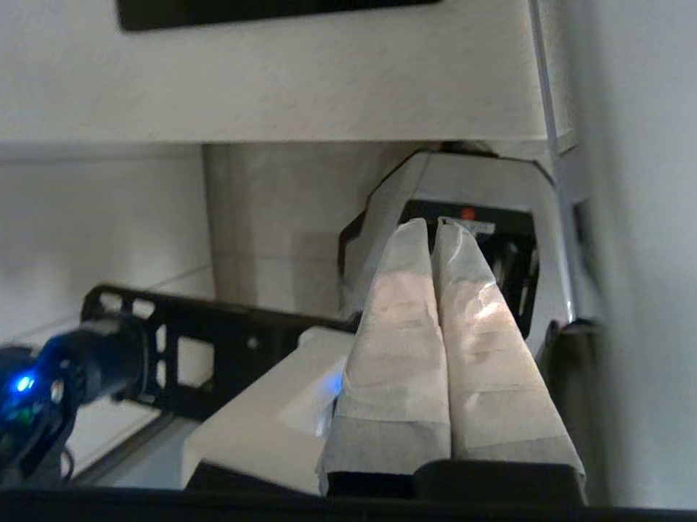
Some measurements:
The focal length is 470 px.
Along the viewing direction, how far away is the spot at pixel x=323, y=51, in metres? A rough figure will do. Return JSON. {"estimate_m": 0.38}
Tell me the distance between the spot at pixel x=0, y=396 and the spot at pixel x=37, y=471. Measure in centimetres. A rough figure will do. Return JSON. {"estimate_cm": 9}
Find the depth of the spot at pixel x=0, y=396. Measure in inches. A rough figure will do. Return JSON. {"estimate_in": 18}
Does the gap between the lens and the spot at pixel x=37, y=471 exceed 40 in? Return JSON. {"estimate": false}
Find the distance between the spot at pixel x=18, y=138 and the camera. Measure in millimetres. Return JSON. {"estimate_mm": 523}
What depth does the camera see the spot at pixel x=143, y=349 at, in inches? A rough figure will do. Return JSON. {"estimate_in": 24}
